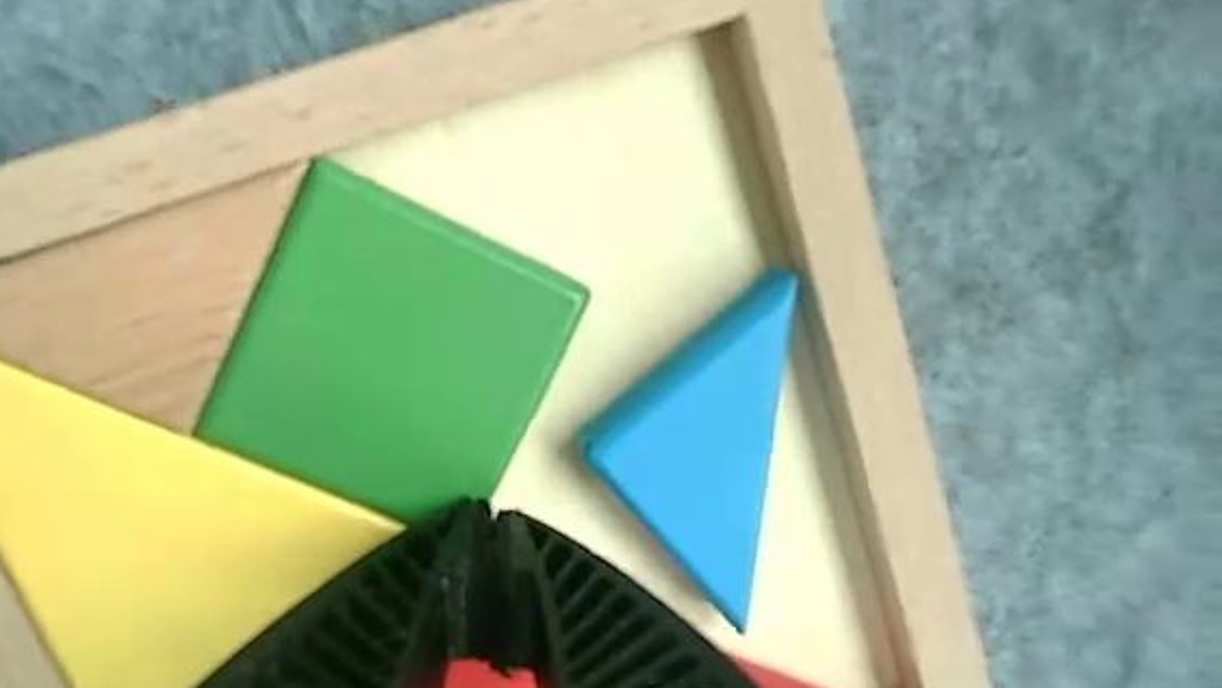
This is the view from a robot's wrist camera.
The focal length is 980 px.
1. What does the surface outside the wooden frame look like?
Mottled blue-grey
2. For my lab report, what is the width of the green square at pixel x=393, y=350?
The green square at pixel x=393, y=350 is roughly 3 centimetres across.
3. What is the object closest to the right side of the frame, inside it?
It is a blue triangular puzzle piece.
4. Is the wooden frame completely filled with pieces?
No, part of its pale base is left uncovered.
